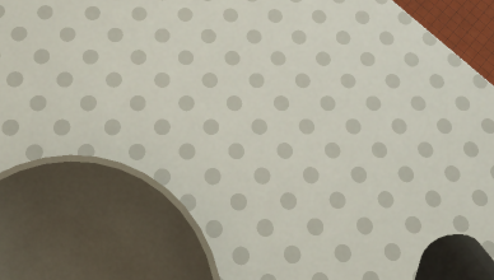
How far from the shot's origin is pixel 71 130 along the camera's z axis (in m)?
0.242

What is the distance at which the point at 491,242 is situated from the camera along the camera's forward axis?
279mm

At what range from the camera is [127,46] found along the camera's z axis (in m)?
0.256

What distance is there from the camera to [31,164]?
0.652 feet

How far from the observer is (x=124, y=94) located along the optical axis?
0.251 meters

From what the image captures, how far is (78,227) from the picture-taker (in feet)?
0.759

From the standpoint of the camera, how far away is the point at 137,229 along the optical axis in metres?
0.232

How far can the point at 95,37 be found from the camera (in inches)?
9.98
